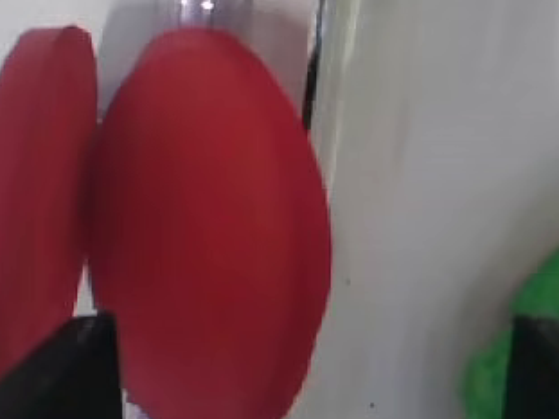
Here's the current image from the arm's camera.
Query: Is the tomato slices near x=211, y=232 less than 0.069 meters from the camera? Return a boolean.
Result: False
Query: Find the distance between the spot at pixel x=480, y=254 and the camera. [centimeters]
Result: 22.4 centimeters
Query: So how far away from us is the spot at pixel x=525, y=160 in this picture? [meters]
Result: 0.216 meters
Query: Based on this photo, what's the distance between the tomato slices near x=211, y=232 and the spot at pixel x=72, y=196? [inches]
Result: 1.3 inches
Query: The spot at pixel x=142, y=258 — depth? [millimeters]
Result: 167 millimeters
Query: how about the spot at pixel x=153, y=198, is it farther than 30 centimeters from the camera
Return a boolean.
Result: False
